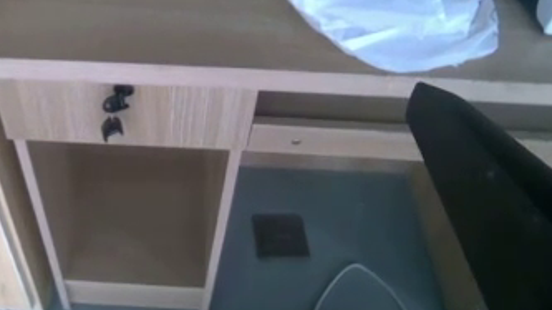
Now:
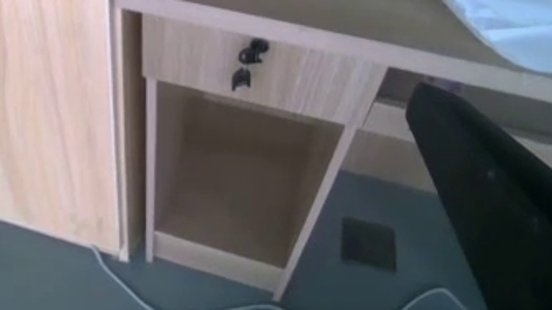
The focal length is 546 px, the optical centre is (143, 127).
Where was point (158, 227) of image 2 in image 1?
[67, 276]
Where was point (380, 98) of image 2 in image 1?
[258, 119]
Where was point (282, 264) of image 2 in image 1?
[201, 284]
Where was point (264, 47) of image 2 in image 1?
[129, 91]
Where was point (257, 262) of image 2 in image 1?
[176, 287]
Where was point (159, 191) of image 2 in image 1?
[59, 241]
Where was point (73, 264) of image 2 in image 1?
out of view
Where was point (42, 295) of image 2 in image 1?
out of view
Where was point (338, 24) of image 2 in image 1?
[200, 55]
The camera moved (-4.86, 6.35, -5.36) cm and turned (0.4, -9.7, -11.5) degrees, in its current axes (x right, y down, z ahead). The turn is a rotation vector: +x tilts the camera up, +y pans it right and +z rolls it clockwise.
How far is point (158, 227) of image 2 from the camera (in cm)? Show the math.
In image 1: (67, 276)
Lens distortion: small
Corrected for the turn = (67, 276) rotated by (-0.4, 9.7, 11.5) degrees = (131, 269)
Disparity in y = 269 - 227 = 42 px
Pixels from centre = 269 - 127 = 142 px
Depth = (focal length * move down - pixels from centre * move ahead) / disparity = (546 * 6.35 - 142 * (-5.36)) / 42 = (3467.1 - (-761.12)) / 42 = 4228.22 / 42 = 100.7 cm
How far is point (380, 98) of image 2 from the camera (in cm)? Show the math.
In image 1: (258, 119)
Lens distortion: small
Corrected for the turn = (258, 119) rotated by (-0.4, 9.7, 11.5) degrees = (357, 156)
Disparity in y = 156 - 98 = 58 px
Pixels from centre = 156 - 127 = 29 px
Depth = (focal length * move down - pixels from centre * move ahead) / disparity = (546 * 6.35 - 29 * (-5.36)) / 58 = (3467.1 - (-155.44)) / 58 = 3622.54 / 58 = 62.5 cm
